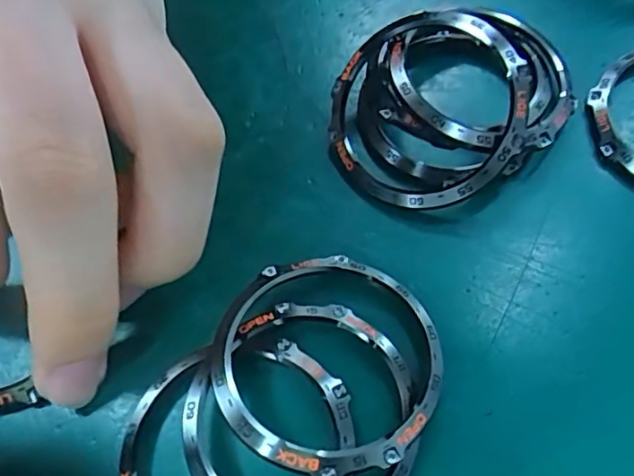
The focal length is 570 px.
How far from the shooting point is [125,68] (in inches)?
4.41

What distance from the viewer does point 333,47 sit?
0.744ft

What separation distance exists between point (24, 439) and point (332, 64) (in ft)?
0.539

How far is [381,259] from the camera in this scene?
0.131m

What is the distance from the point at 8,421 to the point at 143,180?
0.062 metres

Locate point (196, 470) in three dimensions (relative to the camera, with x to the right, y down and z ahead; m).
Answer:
(-0.023, 0.044, 0.108)

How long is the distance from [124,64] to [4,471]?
87 mm

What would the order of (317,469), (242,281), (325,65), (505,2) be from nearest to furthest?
(317,469), (242,281), (505,2), (325,65)

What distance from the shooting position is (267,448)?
10.4 cm

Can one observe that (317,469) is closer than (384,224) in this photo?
Yes

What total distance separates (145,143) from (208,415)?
0.173 ft

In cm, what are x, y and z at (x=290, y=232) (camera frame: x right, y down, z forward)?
(-0.6, -0.1, 13.8)

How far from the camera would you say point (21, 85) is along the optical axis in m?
0.103

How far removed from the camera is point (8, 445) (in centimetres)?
12.5

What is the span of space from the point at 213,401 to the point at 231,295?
0.027m

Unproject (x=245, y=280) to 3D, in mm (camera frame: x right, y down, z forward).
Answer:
(-16, 10, 130)

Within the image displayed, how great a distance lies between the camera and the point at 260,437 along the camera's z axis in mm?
105

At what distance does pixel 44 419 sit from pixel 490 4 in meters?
0.160

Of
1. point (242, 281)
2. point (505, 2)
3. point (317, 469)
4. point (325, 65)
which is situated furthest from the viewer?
point (325, 65)

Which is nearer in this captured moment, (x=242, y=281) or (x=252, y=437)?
(x=252, y=437)

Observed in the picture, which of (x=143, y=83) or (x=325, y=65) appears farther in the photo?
(x=325, y=65)

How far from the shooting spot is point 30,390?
0.125 meters

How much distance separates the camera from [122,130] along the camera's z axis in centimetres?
11.4
